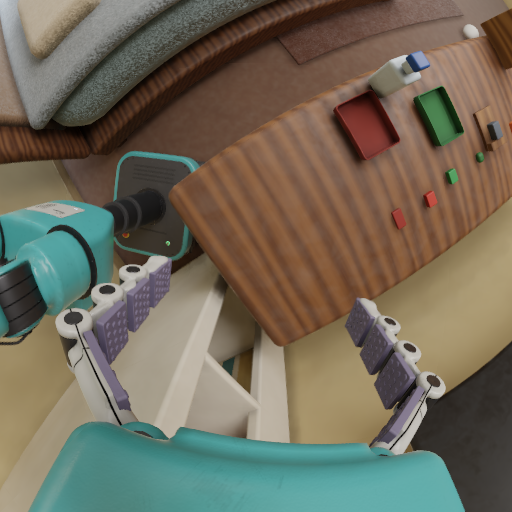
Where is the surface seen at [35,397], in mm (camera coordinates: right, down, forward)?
(-875, 561, 575)

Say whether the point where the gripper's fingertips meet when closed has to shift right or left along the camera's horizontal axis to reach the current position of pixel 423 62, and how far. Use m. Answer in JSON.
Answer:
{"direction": "right", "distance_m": 0.291}

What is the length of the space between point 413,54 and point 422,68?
0.030 m

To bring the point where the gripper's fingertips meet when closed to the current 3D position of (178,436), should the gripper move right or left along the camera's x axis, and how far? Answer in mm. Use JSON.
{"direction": "left", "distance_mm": 20}

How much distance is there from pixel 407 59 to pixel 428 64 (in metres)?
0.040

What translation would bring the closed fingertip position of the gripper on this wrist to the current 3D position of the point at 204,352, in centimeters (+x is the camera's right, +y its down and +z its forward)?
(-12.1, 19.5, 37.2)

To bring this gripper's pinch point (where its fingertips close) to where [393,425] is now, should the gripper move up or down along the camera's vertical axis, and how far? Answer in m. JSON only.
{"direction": "down", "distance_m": 0.029}

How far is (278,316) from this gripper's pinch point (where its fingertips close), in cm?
52.2

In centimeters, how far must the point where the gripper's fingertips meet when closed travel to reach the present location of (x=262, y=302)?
49.7

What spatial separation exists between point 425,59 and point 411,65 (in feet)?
0.106

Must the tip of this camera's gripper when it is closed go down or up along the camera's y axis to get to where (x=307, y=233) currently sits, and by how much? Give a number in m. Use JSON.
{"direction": "up", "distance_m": 0.077}

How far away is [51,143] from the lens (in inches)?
29.55

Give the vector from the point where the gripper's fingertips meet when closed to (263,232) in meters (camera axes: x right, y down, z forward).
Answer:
(0.013, -0.079, 0.425)

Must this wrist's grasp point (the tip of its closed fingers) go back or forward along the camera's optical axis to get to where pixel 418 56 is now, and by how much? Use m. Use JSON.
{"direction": "forward", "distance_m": 0.114}

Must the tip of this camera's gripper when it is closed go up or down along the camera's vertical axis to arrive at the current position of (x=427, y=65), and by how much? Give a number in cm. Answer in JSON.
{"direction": "up", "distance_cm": 36.3}

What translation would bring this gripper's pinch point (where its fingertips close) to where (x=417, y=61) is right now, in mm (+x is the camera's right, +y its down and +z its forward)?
(278, -364, 119)

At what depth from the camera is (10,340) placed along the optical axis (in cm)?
59.8

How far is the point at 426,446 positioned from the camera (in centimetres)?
28.5

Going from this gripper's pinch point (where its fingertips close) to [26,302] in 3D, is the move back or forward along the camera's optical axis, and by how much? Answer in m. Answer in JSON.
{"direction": "forward", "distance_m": 0.109}

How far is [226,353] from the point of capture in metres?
1.083
